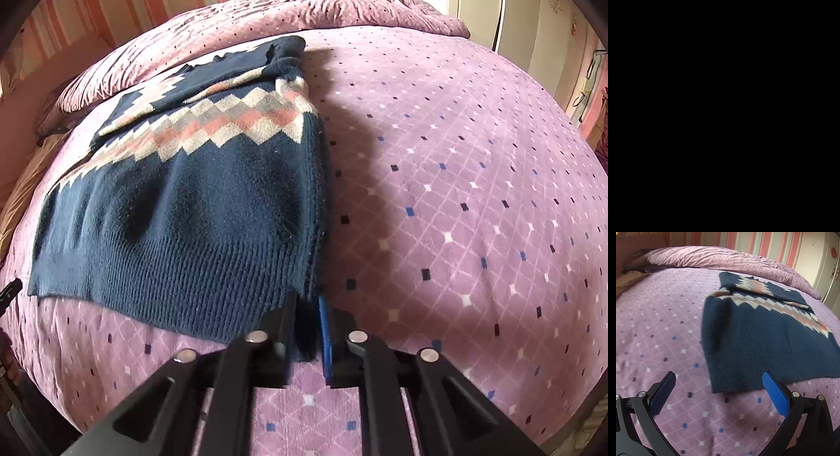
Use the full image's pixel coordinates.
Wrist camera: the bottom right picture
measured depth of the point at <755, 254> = 119 centimetres
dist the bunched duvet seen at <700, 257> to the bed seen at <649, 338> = 72 centimetres
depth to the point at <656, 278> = 45 centimetres
